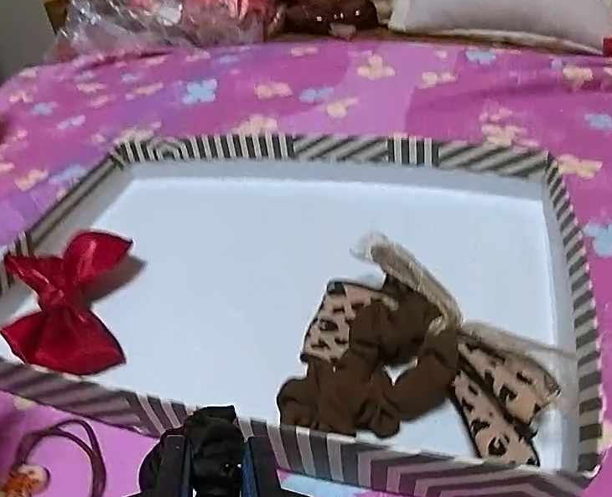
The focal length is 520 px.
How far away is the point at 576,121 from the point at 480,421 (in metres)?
0.37

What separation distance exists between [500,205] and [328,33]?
2.169 feet

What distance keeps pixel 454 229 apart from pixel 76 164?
37.1 centimetres

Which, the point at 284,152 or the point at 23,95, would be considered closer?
the point at 284,152

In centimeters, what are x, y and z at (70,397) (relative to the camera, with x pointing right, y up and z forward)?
(-10.8, -6.8, 21.3)

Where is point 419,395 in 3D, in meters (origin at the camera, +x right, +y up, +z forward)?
(0.047, -0.057, 0.198)

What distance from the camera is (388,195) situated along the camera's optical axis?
13.79 inches

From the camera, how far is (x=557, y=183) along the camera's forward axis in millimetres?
291

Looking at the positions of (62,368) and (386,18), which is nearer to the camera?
(62,368)

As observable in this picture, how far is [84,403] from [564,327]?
0.762 feet

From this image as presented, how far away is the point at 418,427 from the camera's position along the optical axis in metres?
0.21

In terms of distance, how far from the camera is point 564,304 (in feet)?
0.78

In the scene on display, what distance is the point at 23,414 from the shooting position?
231 millimetres

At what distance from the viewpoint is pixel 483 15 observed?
78.5 cm

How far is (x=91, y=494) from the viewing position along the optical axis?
0.631ft

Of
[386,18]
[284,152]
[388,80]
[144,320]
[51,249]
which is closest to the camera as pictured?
[144,320]

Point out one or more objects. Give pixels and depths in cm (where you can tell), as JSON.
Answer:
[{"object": "brown scrunchie", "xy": [377, 368], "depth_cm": 22.2}, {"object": "black hair tie", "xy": [215, 465]}]

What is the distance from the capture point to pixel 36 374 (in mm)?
209
